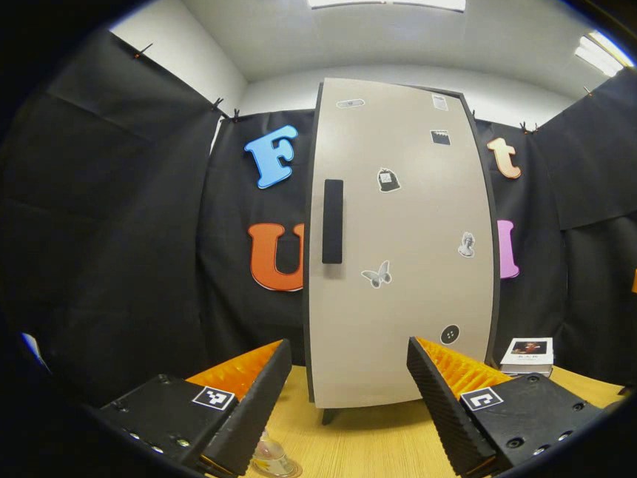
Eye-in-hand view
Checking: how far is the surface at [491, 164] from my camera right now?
0.867m
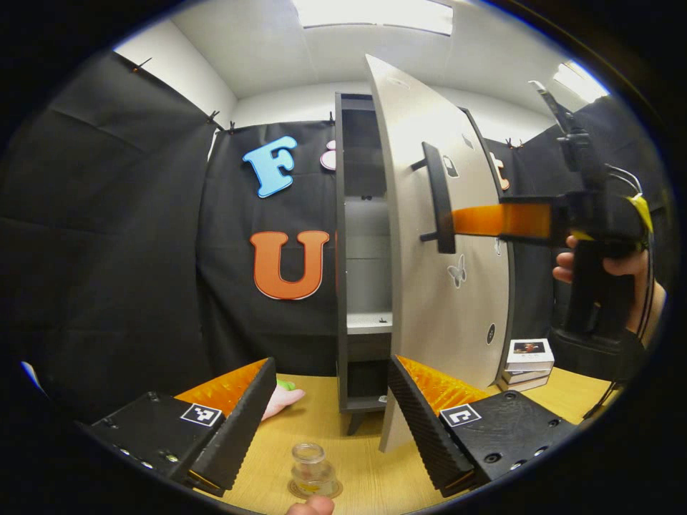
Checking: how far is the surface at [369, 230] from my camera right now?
0.674m
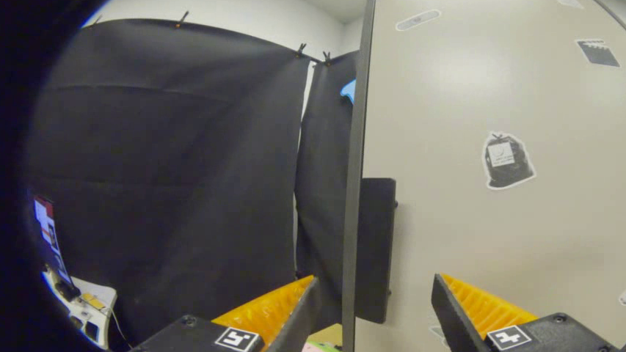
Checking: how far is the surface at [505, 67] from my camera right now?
0.136m
